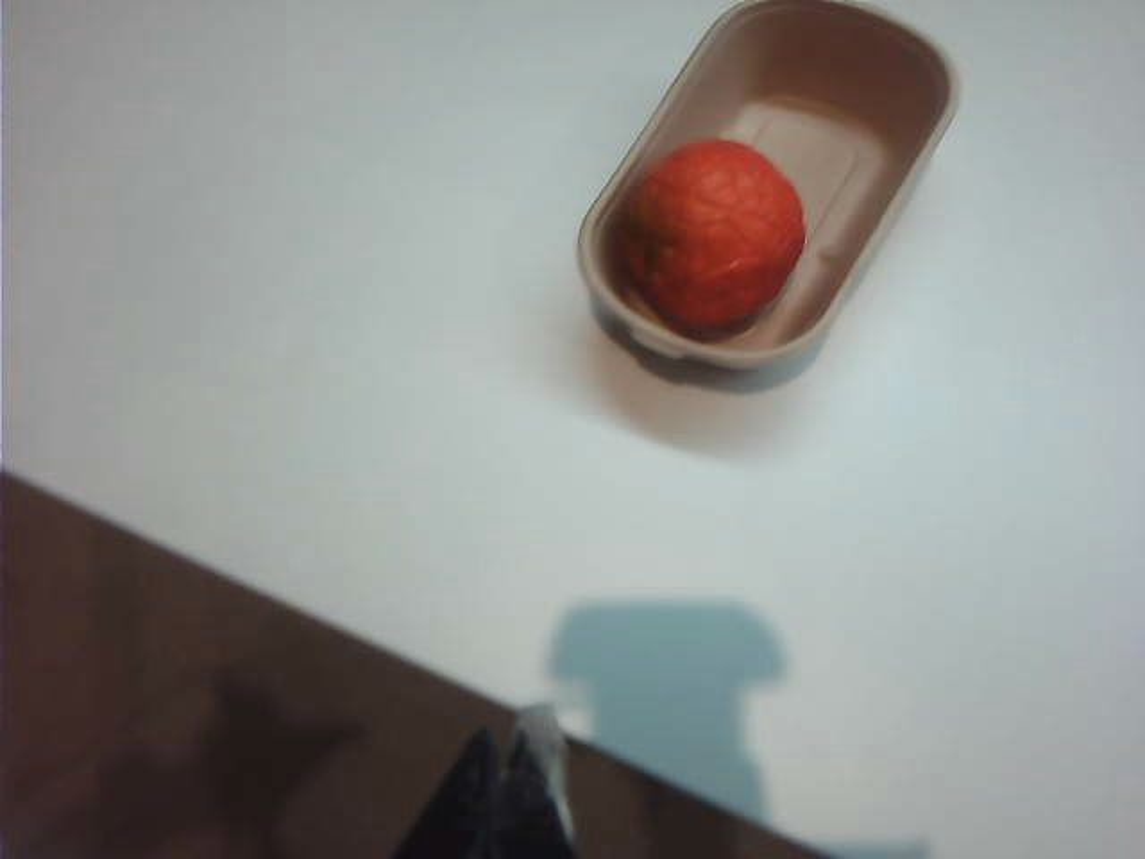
[request] What's the range from the camera to the orange @ x=712, y=233, in inches? Digits only.
[reply] 12.2
[request] Not the length, the width: how wide is the orange @ x=712, y=233, in inches? Digits only.
[reply] 2.9
[request] Tell me the distance from the viewpoint to the lunchbox @ x=609, y=233. I need it in inches. Digits only.
[reply] 13.6
